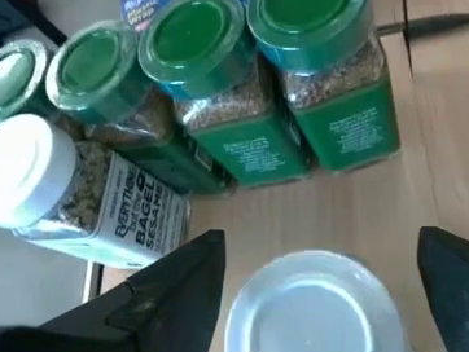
1. Is the white lid at pixel (20, 165) at a distance of less than 8 cm from the tips of the gripper fingers? Return JSON.
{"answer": false}
2. Robot, how far are your fingertips from the green-lidded spice jar at pixel (311, 9) in cm? Return JSON.
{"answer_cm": 8.2}
